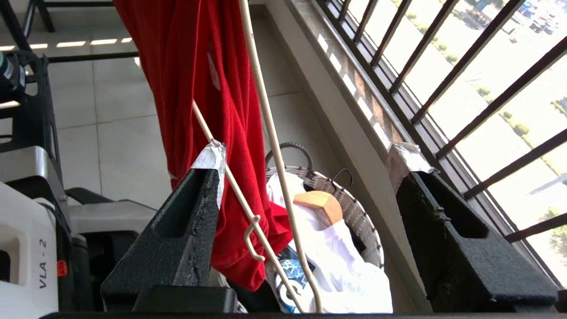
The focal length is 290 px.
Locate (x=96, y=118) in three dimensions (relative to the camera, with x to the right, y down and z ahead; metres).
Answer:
(-0.732, -0.160, 1.102)

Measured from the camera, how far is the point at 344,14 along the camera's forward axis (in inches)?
43.04

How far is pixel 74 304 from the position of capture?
0.374m

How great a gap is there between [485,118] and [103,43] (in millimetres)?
1524

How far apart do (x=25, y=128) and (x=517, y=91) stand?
3.001ft

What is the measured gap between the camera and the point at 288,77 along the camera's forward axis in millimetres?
1407

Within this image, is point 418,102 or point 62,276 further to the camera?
point 418,102

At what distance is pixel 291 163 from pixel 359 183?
0.268 meters

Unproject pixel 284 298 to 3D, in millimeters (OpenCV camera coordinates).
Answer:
(-2, 260, 538)

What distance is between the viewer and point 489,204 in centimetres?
75.9

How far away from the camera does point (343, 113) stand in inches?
42.27

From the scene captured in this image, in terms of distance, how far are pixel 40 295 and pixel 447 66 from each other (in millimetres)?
952

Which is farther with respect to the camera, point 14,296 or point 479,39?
point 479,39

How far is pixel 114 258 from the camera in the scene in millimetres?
632

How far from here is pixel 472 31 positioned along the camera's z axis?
69.5cm

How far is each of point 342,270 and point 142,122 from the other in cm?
95.3

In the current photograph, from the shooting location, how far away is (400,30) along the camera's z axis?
90.3 centimetres

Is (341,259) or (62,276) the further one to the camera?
(341,259)

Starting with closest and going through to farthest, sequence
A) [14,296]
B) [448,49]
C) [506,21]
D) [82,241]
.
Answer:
1. [14,296]
2. [82,241]
3. [506,21]
4. [448,49]

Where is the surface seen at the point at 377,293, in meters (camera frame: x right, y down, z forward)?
(0.179, 0.260, 0.557)

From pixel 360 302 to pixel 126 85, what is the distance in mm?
1211

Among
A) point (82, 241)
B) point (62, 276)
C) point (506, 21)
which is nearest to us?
point (62, 276)

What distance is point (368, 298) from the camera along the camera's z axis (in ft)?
1.797
